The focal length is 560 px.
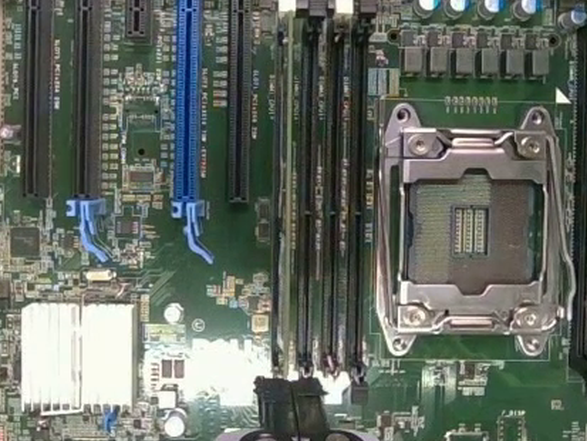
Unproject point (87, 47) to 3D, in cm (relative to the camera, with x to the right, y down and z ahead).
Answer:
(-8.3, -7.0, 21.7)

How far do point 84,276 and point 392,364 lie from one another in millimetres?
133

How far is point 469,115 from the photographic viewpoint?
233mm

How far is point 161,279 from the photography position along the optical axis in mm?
230

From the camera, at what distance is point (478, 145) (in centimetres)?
22.9

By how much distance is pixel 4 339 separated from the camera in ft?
0.75

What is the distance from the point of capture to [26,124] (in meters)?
0.21

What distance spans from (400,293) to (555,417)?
86 millimetres

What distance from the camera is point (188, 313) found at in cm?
23.2

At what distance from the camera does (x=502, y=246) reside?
23.6 centimetres

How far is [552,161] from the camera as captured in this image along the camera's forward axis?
0.762 feet

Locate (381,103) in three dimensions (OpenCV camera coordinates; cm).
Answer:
(3.6, -4.8, 23.0)

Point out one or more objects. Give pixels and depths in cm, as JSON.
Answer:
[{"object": "socket", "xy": [465, 228], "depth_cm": 23.4}, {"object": "slot bank", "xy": [323, 182], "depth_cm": 23.0}]

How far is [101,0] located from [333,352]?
0.567 ft

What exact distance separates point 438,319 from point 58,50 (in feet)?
0.62
